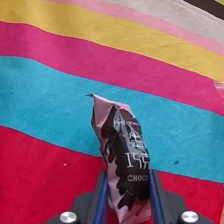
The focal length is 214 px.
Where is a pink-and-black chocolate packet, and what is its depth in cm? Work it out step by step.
Location: (122, 153)
Opposite edges: (105, 165), (149, 155)
Span in pixels = √((149 − 105)² + (165 − 155)²) = 45 px
Real span ≈ 2.5 cm
Distance from the camera = focal length × real span / span in pixels = 214 × 2.5 / 45 = 11.9 cm
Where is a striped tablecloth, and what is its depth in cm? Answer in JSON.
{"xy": [28, 91], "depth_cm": 16.0}
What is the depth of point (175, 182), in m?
0.142
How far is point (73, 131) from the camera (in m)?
0.150
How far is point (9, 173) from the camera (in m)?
0.125
